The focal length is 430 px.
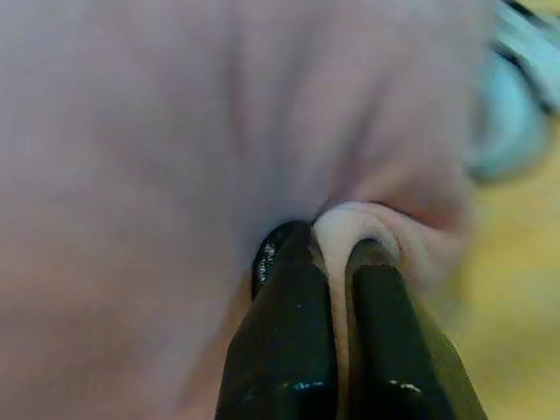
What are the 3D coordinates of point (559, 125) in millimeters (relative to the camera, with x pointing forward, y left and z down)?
(175, -117, -36)

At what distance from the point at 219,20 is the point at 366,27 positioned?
1.24 inches

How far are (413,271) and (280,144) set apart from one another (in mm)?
55

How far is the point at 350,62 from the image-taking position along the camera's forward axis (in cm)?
9.0

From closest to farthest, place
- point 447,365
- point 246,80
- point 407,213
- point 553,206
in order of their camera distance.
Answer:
point 447,365 → point 246,80 → point 407,213 → point 553,206

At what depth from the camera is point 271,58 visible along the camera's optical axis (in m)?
0.08

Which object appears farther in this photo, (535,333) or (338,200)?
(535,333)

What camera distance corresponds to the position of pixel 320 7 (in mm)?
83

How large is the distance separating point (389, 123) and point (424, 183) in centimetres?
2.0

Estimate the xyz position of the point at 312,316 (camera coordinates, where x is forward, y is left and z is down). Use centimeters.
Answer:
(6.4, -0.5, 1.6)

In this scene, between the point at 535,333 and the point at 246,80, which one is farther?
the point at 535,333

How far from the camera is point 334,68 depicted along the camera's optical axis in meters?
0.09

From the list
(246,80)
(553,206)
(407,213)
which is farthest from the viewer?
(553,206)

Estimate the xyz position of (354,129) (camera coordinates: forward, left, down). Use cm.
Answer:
(9.5, -1.7, -1.8)

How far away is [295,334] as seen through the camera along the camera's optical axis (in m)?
0.06

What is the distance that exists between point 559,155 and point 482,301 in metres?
0.08

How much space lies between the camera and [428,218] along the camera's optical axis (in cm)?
11.7

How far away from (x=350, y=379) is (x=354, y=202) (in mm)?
43

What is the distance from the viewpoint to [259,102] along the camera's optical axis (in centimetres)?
8.8

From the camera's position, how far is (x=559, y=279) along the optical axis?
137 millimetres

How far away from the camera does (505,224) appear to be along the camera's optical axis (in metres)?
0.15

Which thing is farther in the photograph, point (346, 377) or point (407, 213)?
point (407, 213)
